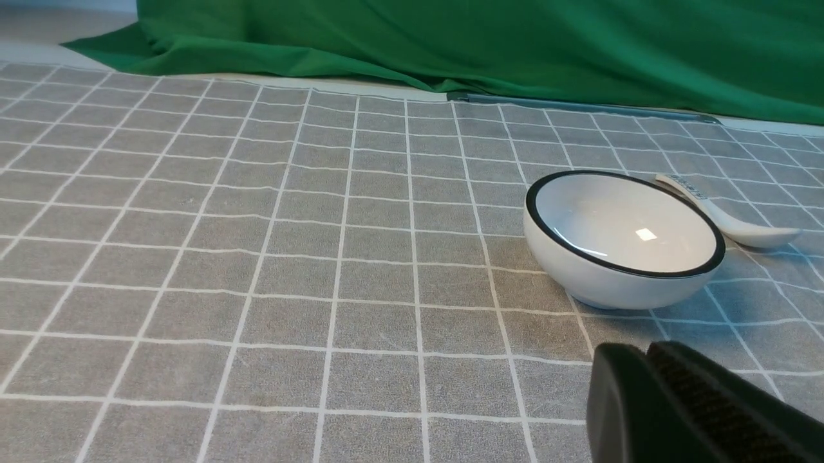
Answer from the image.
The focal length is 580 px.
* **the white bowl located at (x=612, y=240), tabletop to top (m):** 0.053
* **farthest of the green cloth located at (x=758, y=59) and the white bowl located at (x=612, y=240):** green cloth
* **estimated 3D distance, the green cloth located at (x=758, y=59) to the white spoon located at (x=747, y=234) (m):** 0.306
